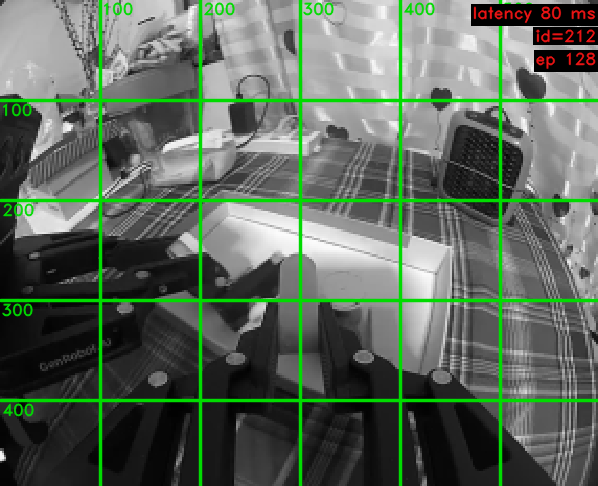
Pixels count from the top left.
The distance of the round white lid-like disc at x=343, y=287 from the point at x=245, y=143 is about 14.7 inches.
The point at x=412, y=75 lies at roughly 13.1 inches from the camera.
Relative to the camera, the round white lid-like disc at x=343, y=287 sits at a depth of 6.6 inches.
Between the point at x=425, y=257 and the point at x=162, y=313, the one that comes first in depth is the point at x=162, y=313.
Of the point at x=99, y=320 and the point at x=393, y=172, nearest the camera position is the point at x=99, y=320.
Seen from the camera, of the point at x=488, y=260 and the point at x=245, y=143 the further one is the point at x=245, y=143.
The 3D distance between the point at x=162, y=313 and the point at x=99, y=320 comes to 4.4 inches.
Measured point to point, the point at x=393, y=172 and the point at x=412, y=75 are 7.3 inches apart.
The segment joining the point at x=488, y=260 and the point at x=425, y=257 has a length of 3.8 inches.
